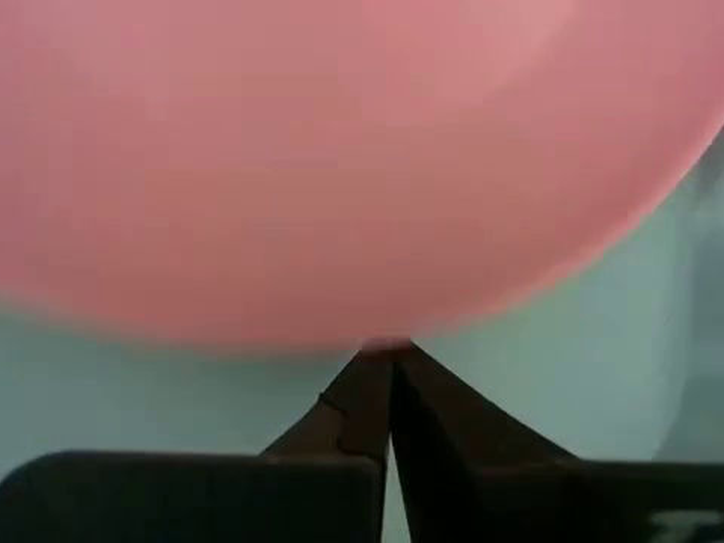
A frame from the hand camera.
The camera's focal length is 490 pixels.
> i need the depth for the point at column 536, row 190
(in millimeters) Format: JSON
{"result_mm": 119}
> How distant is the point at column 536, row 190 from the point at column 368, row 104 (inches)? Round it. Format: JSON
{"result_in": 2}
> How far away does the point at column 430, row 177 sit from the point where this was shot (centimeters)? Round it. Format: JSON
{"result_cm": 11}
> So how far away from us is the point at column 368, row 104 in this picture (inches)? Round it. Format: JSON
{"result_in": 4}
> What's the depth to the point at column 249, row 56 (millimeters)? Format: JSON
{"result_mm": 98}
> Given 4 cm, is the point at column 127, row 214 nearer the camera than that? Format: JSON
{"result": false}
